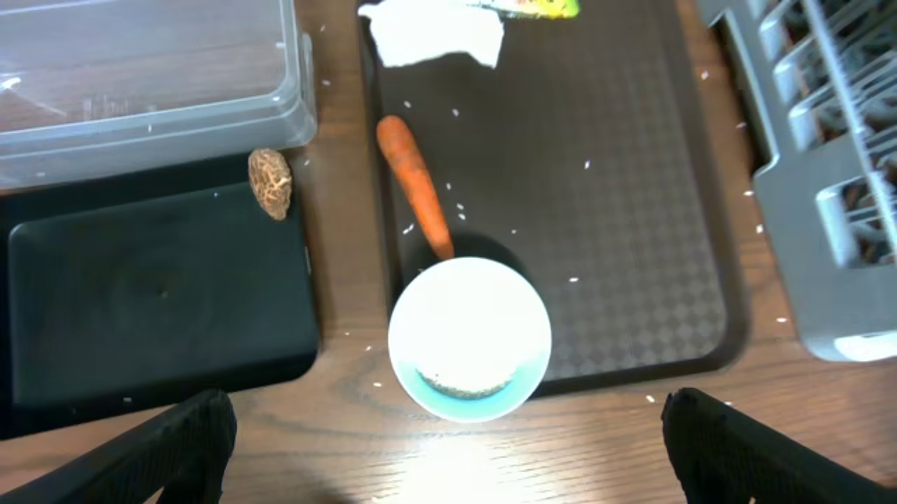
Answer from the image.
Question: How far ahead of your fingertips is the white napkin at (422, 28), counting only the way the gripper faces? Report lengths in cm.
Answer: approx. 39.1 cm

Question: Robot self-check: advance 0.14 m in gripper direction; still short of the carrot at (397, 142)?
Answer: yes

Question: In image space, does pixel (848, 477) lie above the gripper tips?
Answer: no

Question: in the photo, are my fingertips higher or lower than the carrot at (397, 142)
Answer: lower

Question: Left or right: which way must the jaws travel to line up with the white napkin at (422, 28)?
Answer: left

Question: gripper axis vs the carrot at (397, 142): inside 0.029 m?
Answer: no

